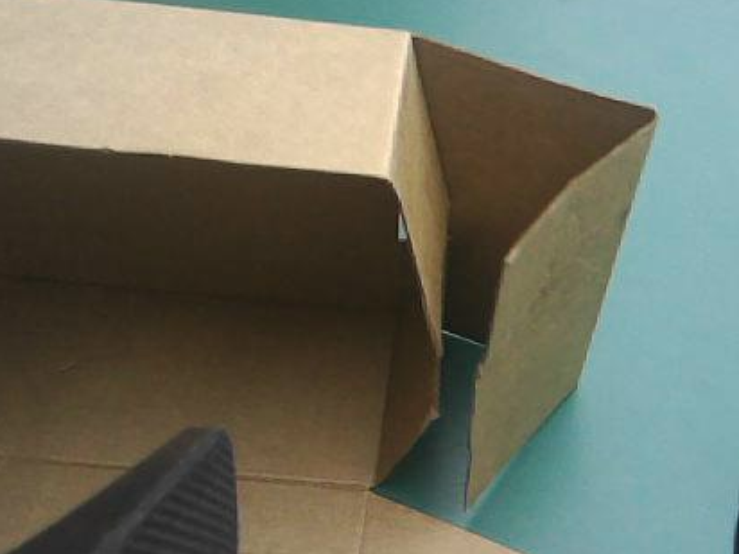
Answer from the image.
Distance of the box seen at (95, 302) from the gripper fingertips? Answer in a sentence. From the fingertips, the distance to the box comes to 16.3 in.
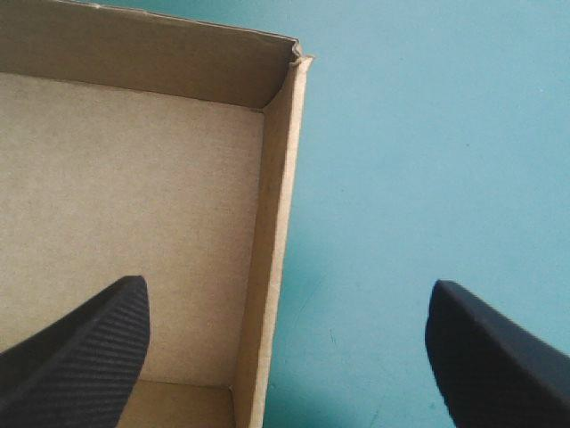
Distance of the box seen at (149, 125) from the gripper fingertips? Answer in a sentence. From the fingertips, the distance to the box comes to 7.3 in.
